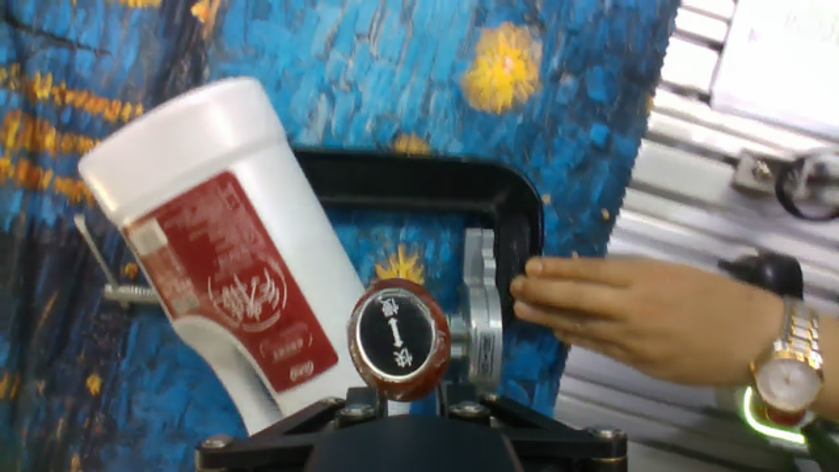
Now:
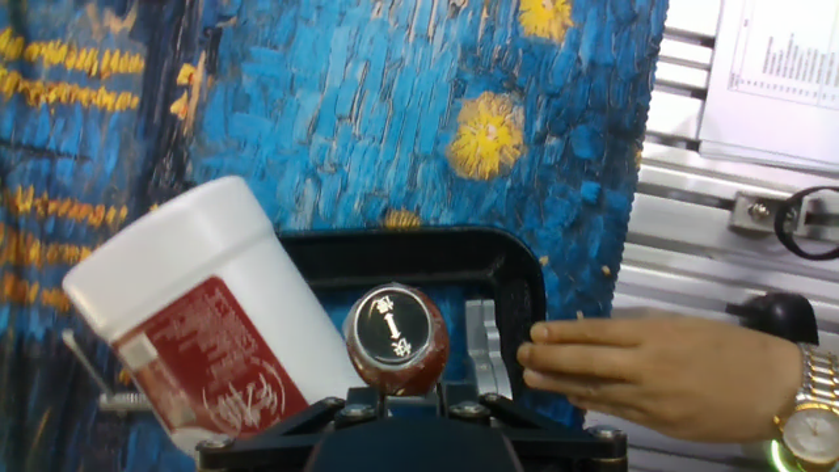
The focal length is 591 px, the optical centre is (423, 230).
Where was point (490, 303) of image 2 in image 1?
[490, 234]
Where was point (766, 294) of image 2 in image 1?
[758, 254]
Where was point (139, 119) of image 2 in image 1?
[160, 18]
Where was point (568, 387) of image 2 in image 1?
[555, 321]
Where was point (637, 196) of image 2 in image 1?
[645, 143]
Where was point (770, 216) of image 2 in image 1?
[772, 177]
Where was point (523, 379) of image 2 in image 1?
[513, 310]
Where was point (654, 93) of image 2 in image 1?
[672, 41]
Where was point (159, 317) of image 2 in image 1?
[171, 205]
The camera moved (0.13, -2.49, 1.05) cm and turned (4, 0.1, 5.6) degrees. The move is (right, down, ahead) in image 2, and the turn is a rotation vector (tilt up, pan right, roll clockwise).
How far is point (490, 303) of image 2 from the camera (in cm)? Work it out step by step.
Match in image 1: (490, 234)
Lens distortion: small
Corrected for the turn = (490, 234) rotated by (-4, -0.1, -5.6) degrees = (491, 269)
Parallax in y = 269 - 303 = -34 px
Pixels from centre = 269 - 230 = 39 px
Depth = (focal length · move down - pixels from centre · move ahead) / parallax = (591 · (-2.49) - 39 · 1.05) / (-34) = (-1471.59 - 40.95) / (-34) = -1512.54 / (-34) = 44.5 cm
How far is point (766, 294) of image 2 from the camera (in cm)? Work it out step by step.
Match in image 1: (758, 254)
Lens distortion: small
Corrected for the turn = (758, 254) rotated by (-4, -0.1, -5.6) degrees = (761, 262)
Parallax in y = 262 - 294 = -32 px
Pixels from centre = 262 - 230 = 32 px
Depth = (focal length · move down - pixels from centre · move ahead) / parallax = (591 · (-2.49) - 32 · 1.05) / (-32) = (-1471.59 - 33.6) / (-32) = -1505.19 / (-32) = 47.0 cm
